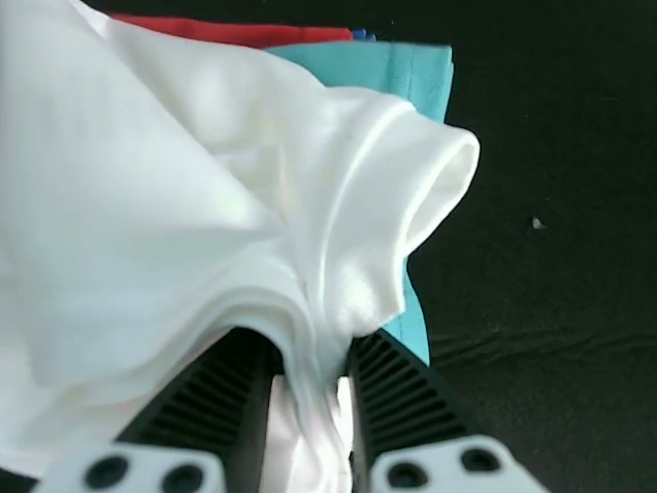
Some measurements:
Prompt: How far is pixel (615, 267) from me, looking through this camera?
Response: Around 11.6in.

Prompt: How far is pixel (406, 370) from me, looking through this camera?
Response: Around 3.9in.

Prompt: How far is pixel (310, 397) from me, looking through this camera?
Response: Around 4.6in.

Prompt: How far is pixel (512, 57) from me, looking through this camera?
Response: Around 11.2in.

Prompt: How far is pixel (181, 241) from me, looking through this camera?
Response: Around 4.6in.

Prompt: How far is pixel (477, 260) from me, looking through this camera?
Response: Around 10.7in.

